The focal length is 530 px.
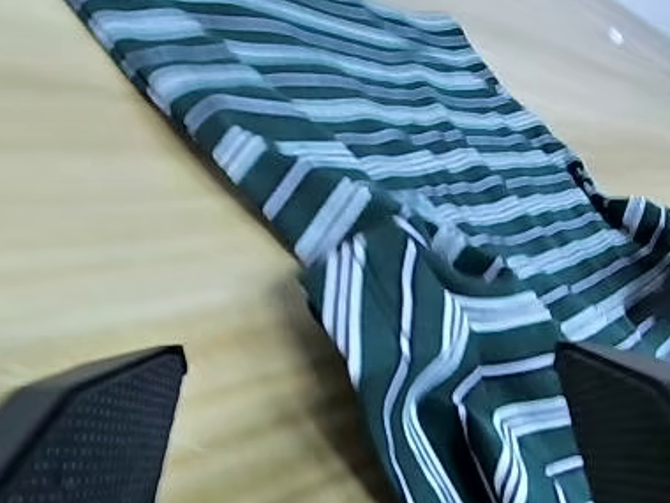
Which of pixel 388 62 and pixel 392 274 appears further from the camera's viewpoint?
pixel 388 62

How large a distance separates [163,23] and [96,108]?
0.175ft

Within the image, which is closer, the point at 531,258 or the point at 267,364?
the point at 267,364

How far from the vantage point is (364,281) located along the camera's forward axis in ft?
0.528

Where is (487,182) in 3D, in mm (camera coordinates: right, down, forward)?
(82, -36, 299)

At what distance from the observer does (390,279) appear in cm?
16.4

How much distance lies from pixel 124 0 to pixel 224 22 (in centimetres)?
4.7

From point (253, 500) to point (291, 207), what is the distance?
98 millimetres

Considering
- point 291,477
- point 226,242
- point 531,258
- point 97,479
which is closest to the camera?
point 97,479

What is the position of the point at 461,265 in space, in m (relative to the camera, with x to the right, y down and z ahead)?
(0.048, 0.006, 0.203)

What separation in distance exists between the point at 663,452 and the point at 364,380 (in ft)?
0.295

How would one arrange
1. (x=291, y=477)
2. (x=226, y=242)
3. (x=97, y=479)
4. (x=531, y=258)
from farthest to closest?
(x=531, y=258) → (x=226, y=242) → (x=291, y=477) → (x=97, y=479)

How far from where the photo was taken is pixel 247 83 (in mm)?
217

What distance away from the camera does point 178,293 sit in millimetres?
154

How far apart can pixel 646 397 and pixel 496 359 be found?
0.110 meters

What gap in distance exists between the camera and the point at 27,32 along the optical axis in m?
0.191

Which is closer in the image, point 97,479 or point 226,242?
point 97,479

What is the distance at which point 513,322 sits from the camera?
0.612 ft

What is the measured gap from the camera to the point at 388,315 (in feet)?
0.522

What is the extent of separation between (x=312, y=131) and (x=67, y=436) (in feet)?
0.567

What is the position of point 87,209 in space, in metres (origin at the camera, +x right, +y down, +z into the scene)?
(-0.071, -0.012, 0.157)

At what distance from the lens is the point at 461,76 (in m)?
0.380

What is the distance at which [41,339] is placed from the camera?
125 mm
